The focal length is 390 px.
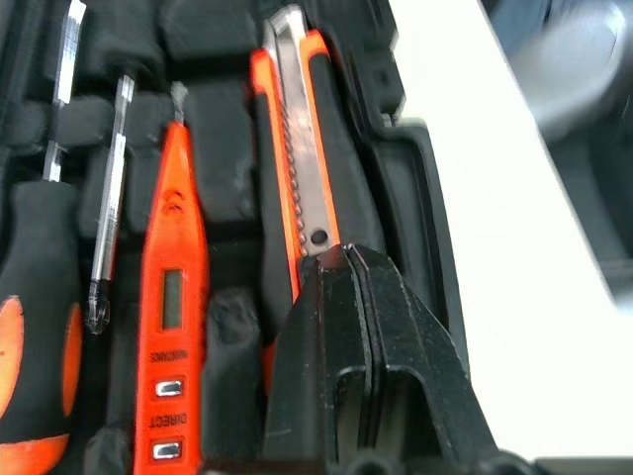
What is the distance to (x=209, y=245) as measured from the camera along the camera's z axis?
122 millimetres

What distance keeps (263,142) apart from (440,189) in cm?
5.7

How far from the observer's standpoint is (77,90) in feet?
0.464

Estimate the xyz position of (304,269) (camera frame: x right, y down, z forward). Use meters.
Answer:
(-0.003, 0.008, 0.109)

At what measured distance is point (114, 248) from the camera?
0.379ft

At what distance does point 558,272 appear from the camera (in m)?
0.129

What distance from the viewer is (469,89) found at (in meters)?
0.159

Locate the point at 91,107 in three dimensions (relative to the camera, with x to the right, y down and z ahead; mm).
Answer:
(-75, -44, 130)

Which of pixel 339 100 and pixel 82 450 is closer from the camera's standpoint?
pixel 82 450

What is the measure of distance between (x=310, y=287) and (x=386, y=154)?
5.7cm

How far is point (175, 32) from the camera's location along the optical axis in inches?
5.69

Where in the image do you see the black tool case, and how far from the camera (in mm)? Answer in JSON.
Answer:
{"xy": [415, 187], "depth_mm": 116}

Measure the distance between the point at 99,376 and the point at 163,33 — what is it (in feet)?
0.398

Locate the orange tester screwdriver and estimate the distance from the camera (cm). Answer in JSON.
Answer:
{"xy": [169, 327], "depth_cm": 10.3}

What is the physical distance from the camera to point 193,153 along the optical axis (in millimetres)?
125

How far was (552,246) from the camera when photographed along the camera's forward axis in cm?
13.2

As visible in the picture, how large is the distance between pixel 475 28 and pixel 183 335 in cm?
17.6

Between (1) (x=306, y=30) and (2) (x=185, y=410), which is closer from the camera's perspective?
(2) (x=185, y=410)
